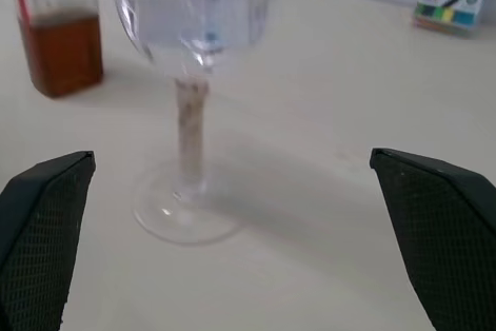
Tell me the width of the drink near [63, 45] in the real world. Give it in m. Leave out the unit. 0.059
